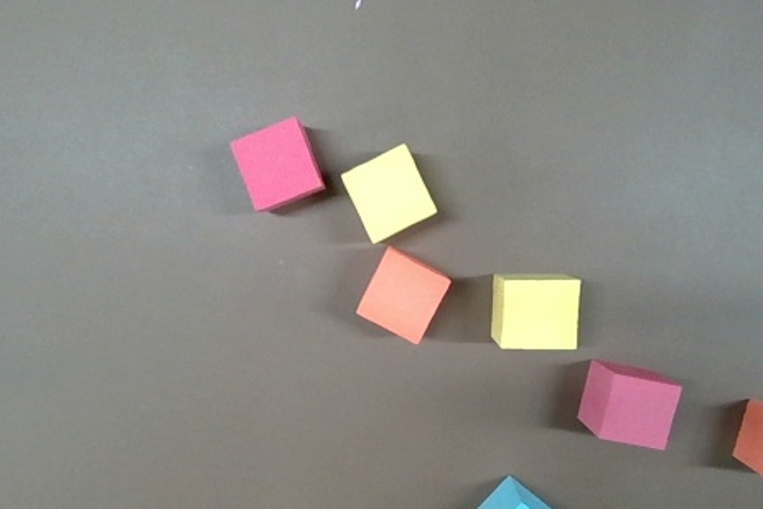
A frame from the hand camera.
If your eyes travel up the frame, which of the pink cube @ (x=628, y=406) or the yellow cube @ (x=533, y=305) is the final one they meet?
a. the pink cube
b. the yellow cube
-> b
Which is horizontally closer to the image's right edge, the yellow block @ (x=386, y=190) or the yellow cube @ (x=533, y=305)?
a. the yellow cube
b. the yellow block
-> a
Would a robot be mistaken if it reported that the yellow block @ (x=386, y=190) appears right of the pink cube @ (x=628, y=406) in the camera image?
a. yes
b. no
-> a
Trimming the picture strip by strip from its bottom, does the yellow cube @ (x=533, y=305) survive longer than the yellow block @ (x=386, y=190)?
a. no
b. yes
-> a
